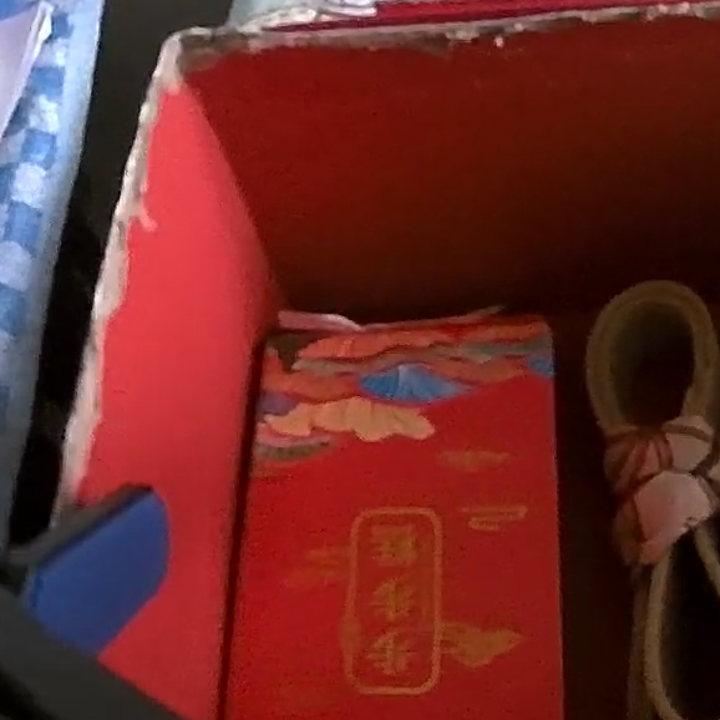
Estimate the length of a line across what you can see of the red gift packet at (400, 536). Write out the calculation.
Physical size ≈ 8.4 cm
Edge pixels: (236, 540), (560, 534)
Size in pixels = √((560 - 236)² + (540 - 534)²) = 324 px
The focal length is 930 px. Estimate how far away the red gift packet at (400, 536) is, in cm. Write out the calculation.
Distance = focal length · physical size / size in pixels = 930 · 8.4 / 324 = 24.1 cm
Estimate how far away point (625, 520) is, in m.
0.229
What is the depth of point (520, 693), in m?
0.201
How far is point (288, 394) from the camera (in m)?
0.254
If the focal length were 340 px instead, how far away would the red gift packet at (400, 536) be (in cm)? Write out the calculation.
Distance = focal length · physical size / size in pixels = 340 · 8.4 / 324 = 8.8 cm
